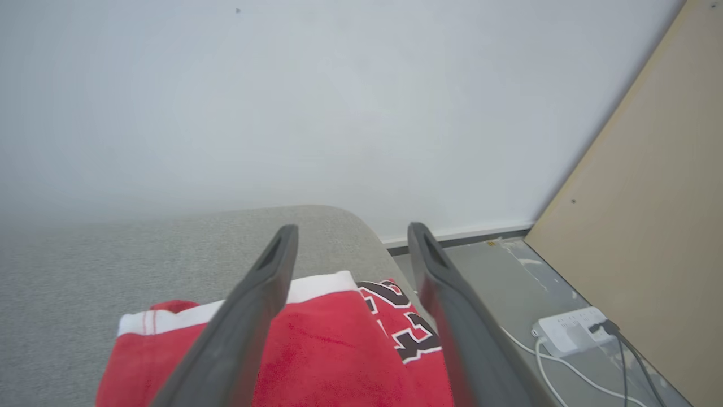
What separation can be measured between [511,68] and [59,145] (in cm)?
71.8

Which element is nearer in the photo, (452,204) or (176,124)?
(176,124)

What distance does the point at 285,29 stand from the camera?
362 mm

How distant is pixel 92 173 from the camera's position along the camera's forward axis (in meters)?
0.397

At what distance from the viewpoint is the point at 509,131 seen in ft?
1.892

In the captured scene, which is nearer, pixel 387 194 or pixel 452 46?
pixel 452 46

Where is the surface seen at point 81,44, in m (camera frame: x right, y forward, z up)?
(-0.327, 0.306, 0.212)

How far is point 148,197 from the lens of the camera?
0.446m

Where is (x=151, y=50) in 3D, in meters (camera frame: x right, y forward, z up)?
(-0.257, 0.333, 0.216)

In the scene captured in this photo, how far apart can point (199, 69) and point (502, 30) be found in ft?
1.529

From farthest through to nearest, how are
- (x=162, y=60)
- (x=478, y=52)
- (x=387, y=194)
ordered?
(x=387, y=194), (x=478, y=52), (x=162, y=60)

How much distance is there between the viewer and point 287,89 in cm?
41.0

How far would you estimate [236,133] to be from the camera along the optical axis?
42.6 cm

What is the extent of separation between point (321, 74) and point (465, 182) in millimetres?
400

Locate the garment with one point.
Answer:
(327,350)

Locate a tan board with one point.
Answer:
(649, 197)

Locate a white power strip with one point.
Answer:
[571,333]

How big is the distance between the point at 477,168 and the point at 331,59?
1.291ft

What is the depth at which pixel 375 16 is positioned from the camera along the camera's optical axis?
0.381 m

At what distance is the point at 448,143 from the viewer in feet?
1.820
